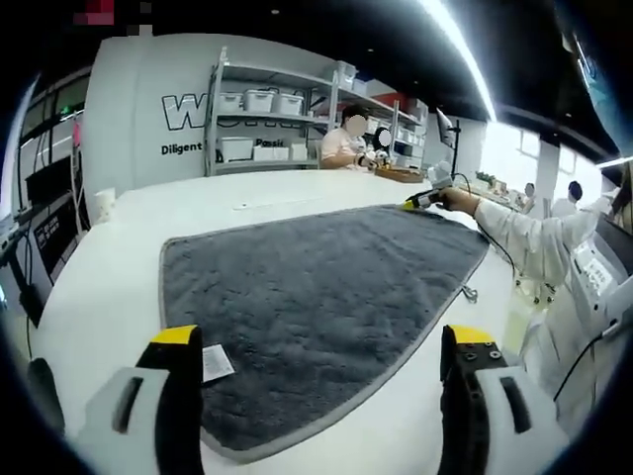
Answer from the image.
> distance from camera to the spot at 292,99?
79.9 in
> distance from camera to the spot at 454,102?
146.9 in
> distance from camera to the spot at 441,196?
21.0 in
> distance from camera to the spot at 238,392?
4.5 in
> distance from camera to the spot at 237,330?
6.7 in
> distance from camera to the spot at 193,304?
7.3 in
